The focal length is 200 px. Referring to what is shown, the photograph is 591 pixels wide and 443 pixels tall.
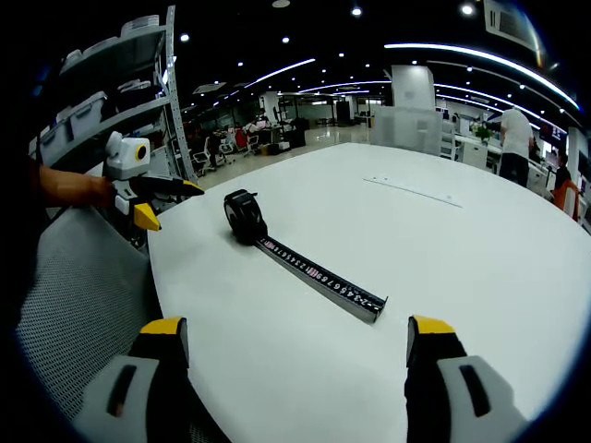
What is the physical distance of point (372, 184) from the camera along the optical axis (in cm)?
51.2

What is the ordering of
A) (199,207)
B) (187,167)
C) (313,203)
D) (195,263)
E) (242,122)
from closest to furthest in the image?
1. (195,263)
2. (313,203)
3. (199,207)
4. (187,167)
5. (242,122)

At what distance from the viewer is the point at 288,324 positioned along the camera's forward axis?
0.201 meters

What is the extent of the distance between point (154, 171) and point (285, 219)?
1163 millimetres

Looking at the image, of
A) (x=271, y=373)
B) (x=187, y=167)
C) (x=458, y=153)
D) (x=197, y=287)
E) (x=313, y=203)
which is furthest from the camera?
(x=458, y=153)

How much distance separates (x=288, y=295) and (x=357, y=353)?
112mm

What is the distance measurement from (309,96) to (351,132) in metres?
1.936

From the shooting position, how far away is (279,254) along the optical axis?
294mm

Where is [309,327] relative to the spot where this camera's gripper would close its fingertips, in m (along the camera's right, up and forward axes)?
(0.007, -0.047, 0.070)

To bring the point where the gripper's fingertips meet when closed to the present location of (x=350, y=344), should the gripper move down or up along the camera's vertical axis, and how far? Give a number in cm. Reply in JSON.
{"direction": "down", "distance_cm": 5.8}

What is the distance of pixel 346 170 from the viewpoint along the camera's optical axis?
63.2cm

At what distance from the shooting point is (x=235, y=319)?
0.689ft

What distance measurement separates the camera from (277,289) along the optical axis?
0.809ft

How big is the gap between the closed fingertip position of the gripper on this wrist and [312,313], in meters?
0.093

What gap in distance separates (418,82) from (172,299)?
6.067 m

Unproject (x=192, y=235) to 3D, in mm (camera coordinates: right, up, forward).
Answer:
(-240, -16, 392)

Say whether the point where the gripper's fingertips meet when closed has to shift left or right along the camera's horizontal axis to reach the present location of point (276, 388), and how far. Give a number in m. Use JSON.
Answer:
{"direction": "left", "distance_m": 0.026}

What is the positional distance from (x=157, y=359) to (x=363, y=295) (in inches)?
7.95

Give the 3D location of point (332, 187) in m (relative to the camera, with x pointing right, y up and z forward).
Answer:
(0.089, 0.110, 0.513)

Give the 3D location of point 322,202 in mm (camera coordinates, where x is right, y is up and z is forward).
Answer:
(53, 59, 442)

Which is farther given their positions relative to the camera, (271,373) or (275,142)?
(275,142)

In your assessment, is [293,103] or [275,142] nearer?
[275,142]

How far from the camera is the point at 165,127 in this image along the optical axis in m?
1.098

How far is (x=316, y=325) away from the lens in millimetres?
197

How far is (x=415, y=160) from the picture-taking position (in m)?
0.722

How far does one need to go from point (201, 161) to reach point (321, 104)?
3996 millimetres

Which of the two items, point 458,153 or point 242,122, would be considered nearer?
point 458,153
